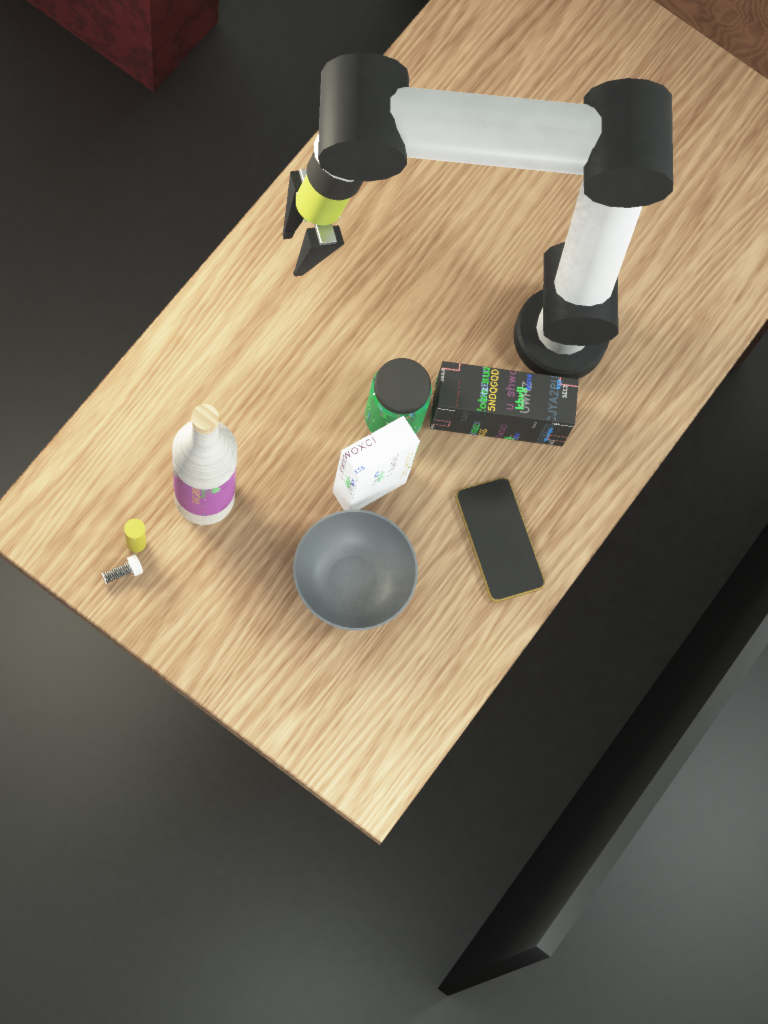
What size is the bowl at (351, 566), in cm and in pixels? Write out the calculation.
True size ≈ 15.4 cm
Edge pixels: (311, 526), (399, 613)
Size in the image = √((399 − 311)² + (613 − 526)²) = 124 px
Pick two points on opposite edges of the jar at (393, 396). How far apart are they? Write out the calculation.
True size ≈ 7.3 cm
Edge pixels: (370, 390), (428, 405)
Size in the image = √((428 − 370)² + (405 − 390)²) = 60 px
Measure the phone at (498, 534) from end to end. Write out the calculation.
True size ≈ 15.2 cm
Edge pixels: (481, 483), (519, 595)
Size in the image = √((519 − 481)² + (595 − 483)²) = 118 px
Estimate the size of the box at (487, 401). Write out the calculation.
True size ≈ 17.9 cm
Edge pixels: (433, 394), (575, 413)
Size in the image = √((575 − 433)² + (413 − 394)²) = 143 px
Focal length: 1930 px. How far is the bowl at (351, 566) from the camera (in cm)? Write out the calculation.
Depth = focal length × true size ÷ size in the image = 1930 × 15.4 ÷ 124 = 239.7 cm
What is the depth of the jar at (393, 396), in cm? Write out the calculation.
Depth = focal length × true size ÷ size in the image = 1930 × 7.3 ÷ 60 = 234.8 cm
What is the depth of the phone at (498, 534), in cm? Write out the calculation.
Depth = focal length × true size ÷ size in the image = 1930 × 15.2 ÷ 118 = 248.6 cm
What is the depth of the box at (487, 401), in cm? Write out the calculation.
Depth = focal length × true size ÷ size in the image = 1930 × 17.9 ÷ 143 = 241.6 cm
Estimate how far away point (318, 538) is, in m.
2.405
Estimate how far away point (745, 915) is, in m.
3.151
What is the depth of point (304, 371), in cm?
249.6
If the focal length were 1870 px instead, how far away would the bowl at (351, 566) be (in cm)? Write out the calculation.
Depth = focal length × true size ÷ size in the image = 1870 × 15.4 ÷ 124 = 232.2 cm
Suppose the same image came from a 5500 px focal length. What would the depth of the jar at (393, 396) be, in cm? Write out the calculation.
Depth = focal length × true size ÷ size in the image = 5500 × 7.3 ÷ 60 = 669.2 cm
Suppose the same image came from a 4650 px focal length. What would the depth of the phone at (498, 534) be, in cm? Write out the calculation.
Depth = focal length × true size ÷ size in the image = 4650 × 15.2 ÷ 118 = 599.0 cm
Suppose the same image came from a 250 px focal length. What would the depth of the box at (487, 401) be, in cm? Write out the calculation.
Depth = focal length × true size ÷ size in the image = 250 × 17.9 ÷ 143 = 31.3 cm
